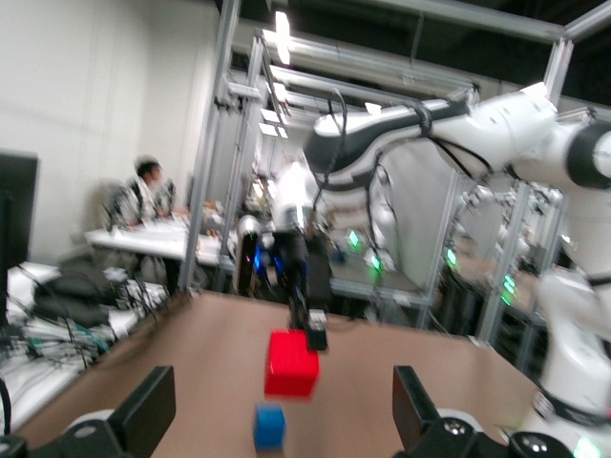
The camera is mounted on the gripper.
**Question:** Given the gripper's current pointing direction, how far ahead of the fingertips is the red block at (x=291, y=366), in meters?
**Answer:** I'd say 0.273m.

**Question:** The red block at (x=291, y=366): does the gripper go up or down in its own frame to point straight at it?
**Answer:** Move down.

